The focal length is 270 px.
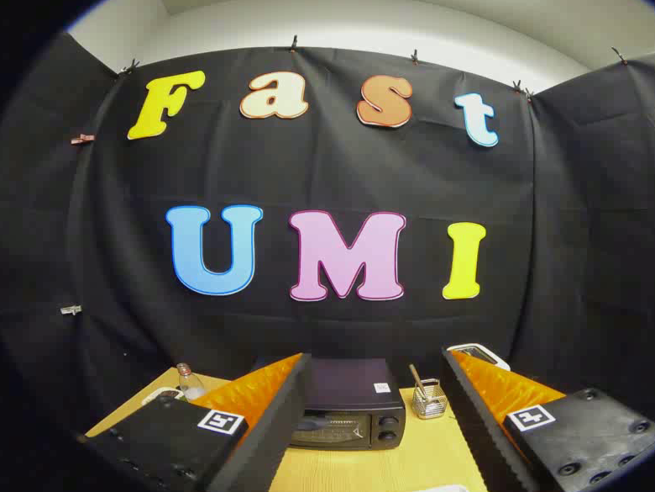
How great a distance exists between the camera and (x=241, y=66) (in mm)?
695

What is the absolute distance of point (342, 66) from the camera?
2.274 feet

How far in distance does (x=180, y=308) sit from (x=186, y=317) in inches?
1.43

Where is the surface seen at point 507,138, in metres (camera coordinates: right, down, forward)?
(0.623, -0.440, 0.730)

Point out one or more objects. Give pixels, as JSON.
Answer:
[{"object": "small black toaster oven", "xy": [348, 410]}, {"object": "small wire-mesh basket", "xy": [429, 401]}, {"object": "clear glass bottle", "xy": [190, 383]}, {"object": "pale wooden tabletop", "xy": [338, 489]}]

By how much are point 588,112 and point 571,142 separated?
0.569 feet

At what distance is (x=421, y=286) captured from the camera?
2.423 feet

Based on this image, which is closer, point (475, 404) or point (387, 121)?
point (475, 404)

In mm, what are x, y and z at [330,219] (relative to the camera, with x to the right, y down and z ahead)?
(7, -82, 722)

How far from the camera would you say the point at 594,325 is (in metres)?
0.516

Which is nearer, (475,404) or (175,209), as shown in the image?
(475,404)

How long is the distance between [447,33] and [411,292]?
125.4 centimetres

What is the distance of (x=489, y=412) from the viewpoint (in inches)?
2.60

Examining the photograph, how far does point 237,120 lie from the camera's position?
2.305 ft

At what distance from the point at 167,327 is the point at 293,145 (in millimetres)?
763

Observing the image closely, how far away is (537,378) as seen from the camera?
0.682 m

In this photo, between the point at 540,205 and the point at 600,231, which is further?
the point at 540,205

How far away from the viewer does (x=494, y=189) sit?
73.4cm
